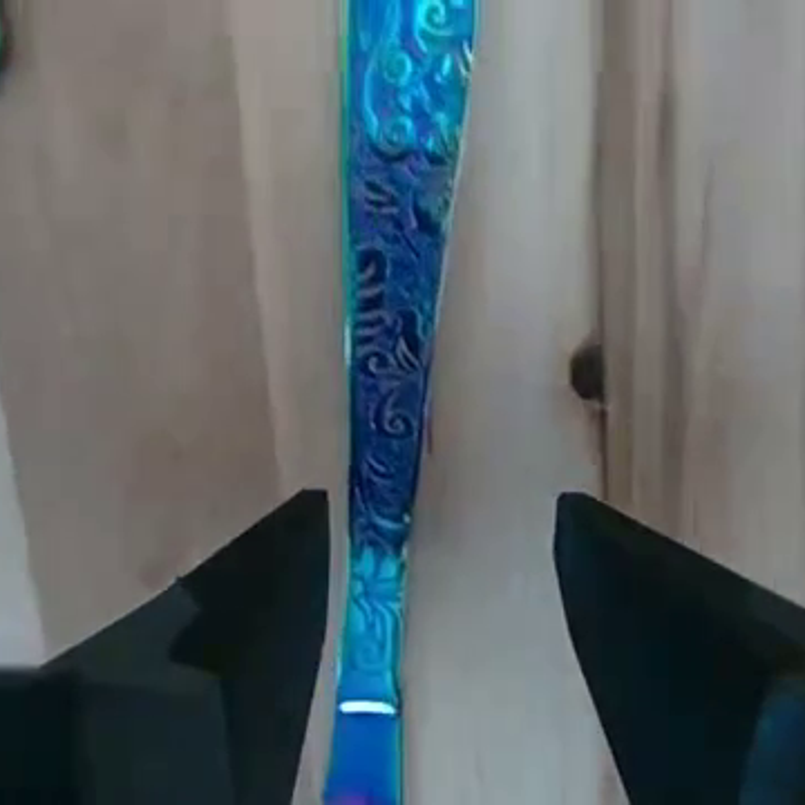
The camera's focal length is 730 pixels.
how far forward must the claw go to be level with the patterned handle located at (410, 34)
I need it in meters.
Estimated 0.013 m.
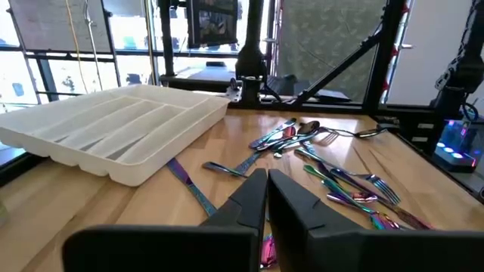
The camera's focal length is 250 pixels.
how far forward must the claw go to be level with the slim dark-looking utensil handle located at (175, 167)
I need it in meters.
Estimated 0.298 m.
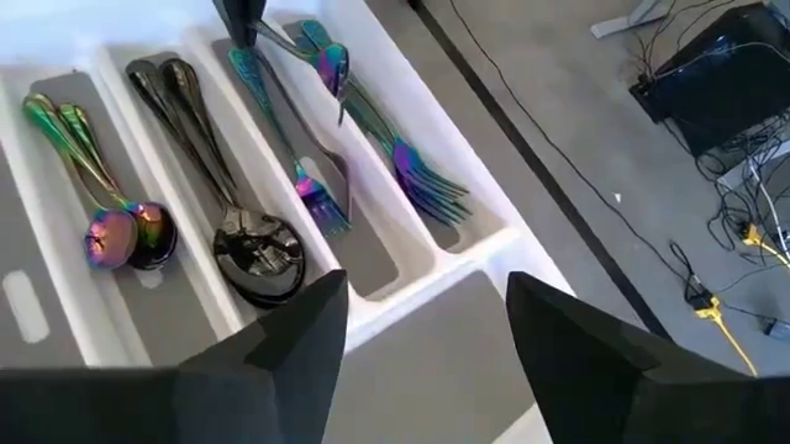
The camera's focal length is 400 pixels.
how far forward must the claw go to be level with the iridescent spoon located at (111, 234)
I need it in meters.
Estimated 0.112 m.
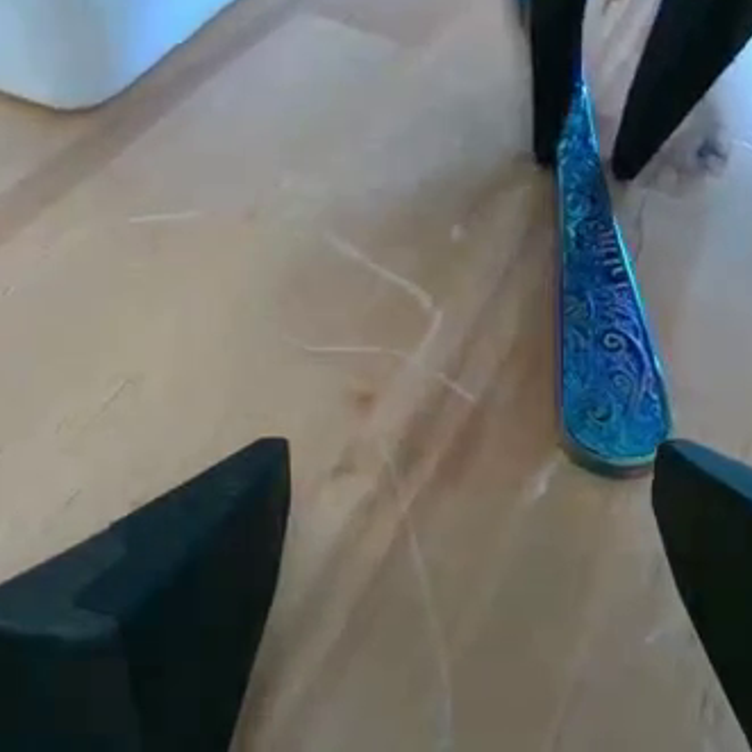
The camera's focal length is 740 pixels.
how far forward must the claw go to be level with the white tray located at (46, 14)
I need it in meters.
Estimated 0.078 m.
